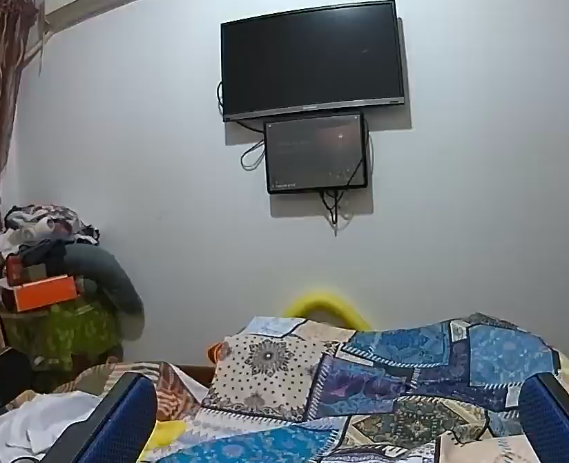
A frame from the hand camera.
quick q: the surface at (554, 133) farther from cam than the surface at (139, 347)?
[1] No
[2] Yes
1
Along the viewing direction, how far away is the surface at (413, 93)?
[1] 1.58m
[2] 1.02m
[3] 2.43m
1
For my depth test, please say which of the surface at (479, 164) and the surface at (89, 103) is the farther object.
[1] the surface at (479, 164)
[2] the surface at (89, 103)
2
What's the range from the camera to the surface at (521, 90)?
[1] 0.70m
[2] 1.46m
2
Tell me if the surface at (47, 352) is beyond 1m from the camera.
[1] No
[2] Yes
2
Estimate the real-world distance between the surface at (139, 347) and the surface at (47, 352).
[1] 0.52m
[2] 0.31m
1
